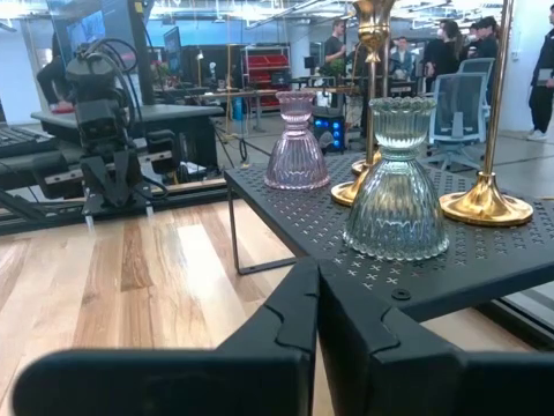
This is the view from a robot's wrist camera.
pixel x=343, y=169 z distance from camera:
419 millimetres
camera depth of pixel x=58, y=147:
1013 millimetres
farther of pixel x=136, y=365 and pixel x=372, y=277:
Pixel x=372, y=277
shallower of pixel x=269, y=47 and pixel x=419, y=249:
Pixel x=419, y=249
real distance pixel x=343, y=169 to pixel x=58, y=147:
895 millimetres
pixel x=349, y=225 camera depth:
249 millimetres
